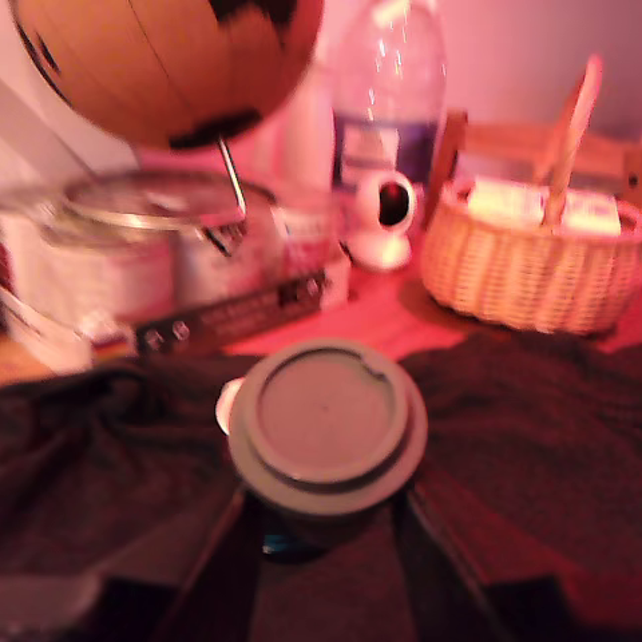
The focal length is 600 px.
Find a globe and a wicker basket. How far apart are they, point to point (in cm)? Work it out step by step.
Globe: pixel (173, 74), depth ~ 42.4 cm
Wicker basket: pixel (547, 277), depth ~ 58.1 cm
Offset across the image ~ 35.1 cm
Depth offset = 58.1 - 42.4 = 15.7 cm
Distance = sqrt(offset across the image**2 + depth offset**2) = sqrt(35.1**2 + 15.7**2) = 38.5 cm
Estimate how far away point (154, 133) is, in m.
0.48
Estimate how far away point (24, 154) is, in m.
0.58
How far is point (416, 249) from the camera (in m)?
0.85
